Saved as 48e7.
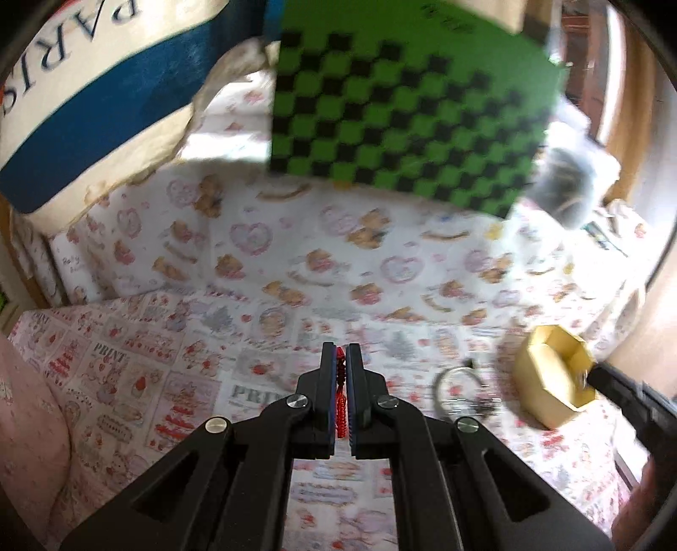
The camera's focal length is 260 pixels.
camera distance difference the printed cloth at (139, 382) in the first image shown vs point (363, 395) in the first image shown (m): 0.084
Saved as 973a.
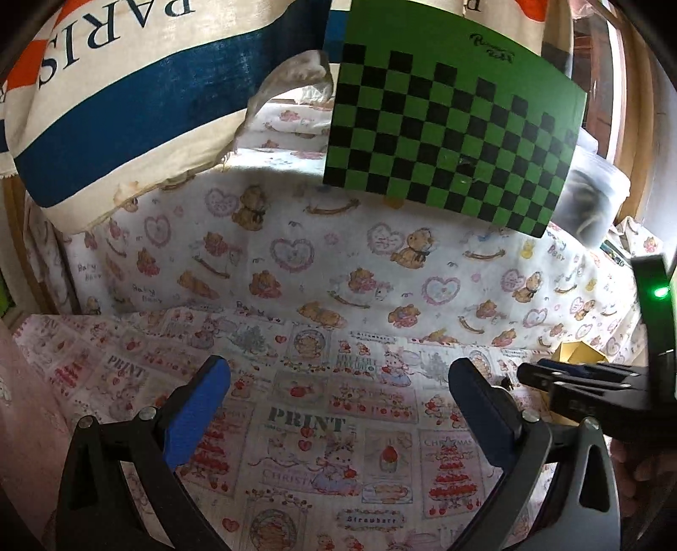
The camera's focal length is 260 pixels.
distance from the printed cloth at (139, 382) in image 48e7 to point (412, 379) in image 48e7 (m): 0.241
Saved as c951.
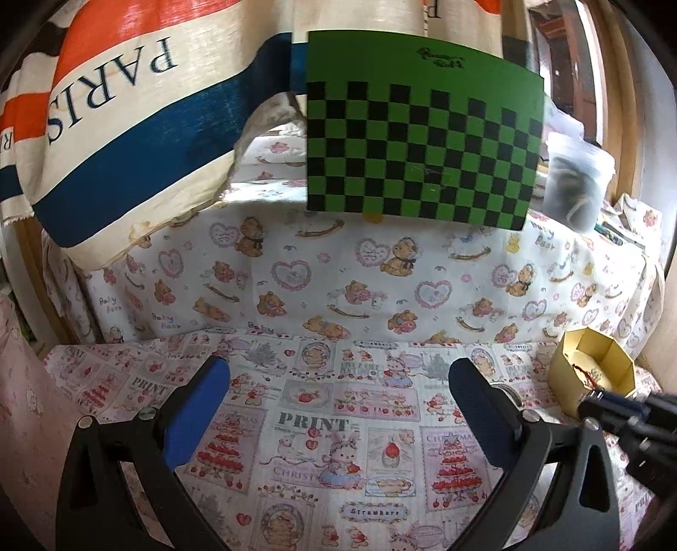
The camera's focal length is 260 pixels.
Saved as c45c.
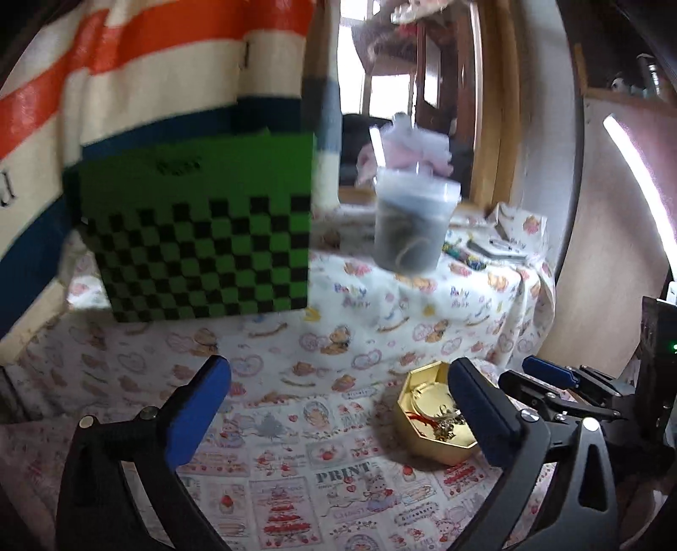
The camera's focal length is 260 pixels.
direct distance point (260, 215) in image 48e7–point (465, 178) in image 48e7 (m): 0.150
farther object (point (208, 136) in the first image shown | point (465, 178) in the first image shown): point (208, 136) in the first image shown
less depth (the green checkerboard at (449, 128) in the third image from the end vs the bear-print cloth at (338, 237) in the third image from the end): green checkerboard
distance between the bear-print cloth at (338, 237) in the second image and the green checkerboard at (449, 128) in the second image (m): 0.112
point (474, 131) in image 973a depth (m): 0.120
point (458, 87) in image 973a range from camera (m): 0.105
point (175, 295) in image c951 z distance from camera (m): 0.251
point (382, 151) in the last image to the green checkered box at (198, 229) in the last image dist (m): 0.343
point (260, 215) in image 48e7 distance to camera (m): 0.192
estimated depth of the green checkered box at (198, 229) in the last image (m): 0.150
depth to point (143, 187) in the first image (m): 0.167
